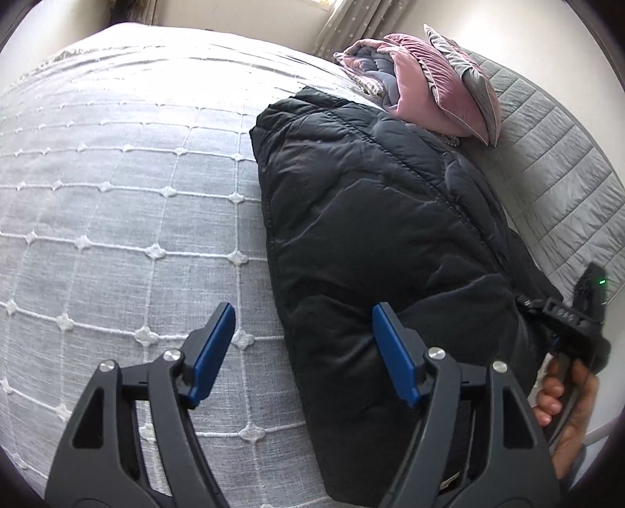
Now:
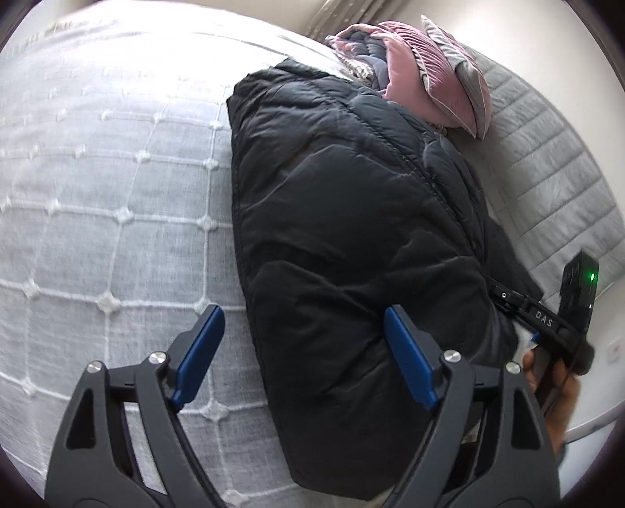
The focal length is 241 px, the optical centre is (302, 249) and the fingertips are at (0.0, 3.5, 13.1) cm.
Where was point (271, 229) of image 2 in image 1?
[309, 266]
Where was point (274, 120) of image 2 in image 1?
[302, 155]
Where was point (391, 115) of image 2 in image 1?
[412, 140]
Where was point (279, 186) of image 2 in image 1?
[313, 224]
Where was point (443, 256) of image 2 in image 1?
[472, 277]
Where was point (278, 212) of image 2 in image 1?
[315, 249]
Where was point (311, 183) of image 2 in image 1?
[344, 220]
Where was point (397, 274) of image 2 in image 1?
[429, 299]
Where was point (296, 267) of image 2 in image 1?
[335, 301]
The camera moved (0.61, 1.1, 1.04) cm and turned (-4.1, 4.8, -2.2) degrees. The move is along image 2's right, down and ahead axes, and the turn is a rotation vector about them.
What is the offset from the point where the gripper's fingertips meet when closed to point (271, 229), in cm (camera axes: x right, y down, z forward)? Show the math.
In image 1: (309, 266)
Lens distortion: small
With the camera's turn undone = (309, 266) rotated by (4.1, -4.8, 2.2) degrees = (288, 249)
Parallax in y = 249 − 229 = 20 px
Pixels from centre = 249 − 249 = 0 px
Depth = (focal length × move down − pixels from centre × move ahead) ÷ parallax = (241 × 1.1 − 0 × 1.04) ÷ 20 = (265.1 − 0) ÷ 20 = 265.1 ÷ 20 = 13.3 cm
Right of the camera = (x − centre x) × depth ÷ focal length = (271 − 302) × 13.3 ÷ 241 = -1.7 cm
Down from the camera = (y − centre y) × depth ÷ focal length = (229 − 249) × 13.3 ÷ 241 = -1.1 cm
From the fingertips = (right, down, depth) − fingertips = (-1.7, -1.1, 13.3) − (0.0, 3.5, 13.1) = (-1.7, -4.6, 0.2) cm
Would the fingertips close on that exact spot? no
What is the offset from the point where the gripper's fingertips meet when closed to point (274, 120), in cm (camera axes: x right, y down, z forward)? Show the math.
In image 1: (302, 155)
Lens distortion: too large to triangulate
Depth by eye ≈ 15.6 cm
Right of the camera ≈ -2.0 cm
Down from the camera ≈ -9.3 cm
From the fingertips = (right, down, depth) − fingertips = (-2.0, -9.3, 15.6) − (0.0, 3.5, 13.1) = (-2.0, -12.8, 2.5) cm
Would the fingertips close on that exact spot? no
